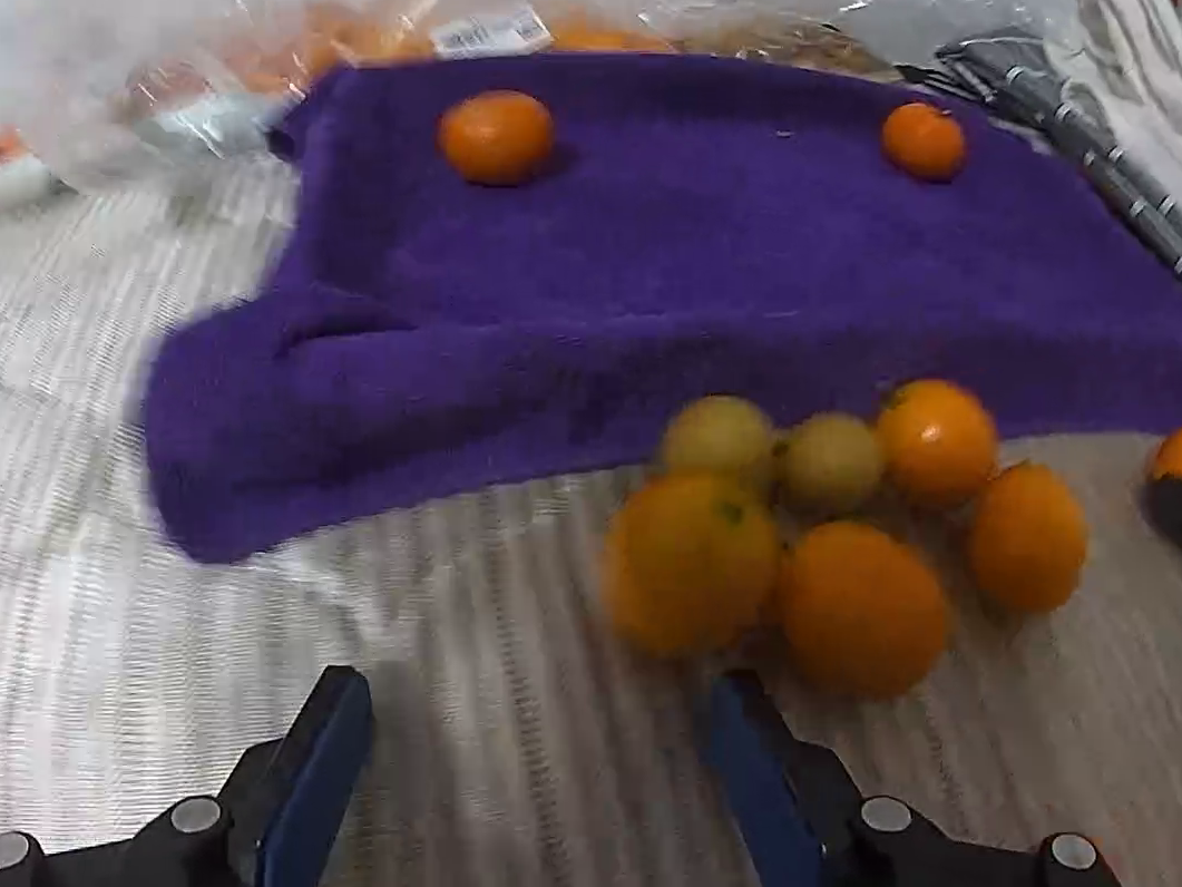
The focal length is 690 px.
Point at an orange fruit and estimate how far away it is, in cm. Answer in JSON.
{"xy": [862, 608], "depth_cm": 11.1}
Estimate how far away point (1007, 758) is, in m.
0.12
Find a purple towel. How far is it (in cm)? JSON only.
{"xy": [720, 226], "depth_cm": 22.1}
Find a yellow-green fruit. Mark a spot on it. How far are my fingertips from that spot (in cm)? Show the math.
Where the fingertips would meet: at (538, 682), depth ≈ 13.1 cm
Yellow-green fruit: at (720, 432), depth ≈ 13.7 cm
Forward = object depth - fingertip depth = 13.7 - 13.1 = 0.6 cm
Right of the fingertips ≈ 3.7 cm
Down from the fingertips ≈ -4.9 cm
Distance = √(forward² + right² + down²) = √(0.6² + 3.7² + (-4.9)²) = 6.2 cm
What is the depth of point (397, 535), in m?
0.15
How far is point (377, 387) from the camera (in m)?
0.12
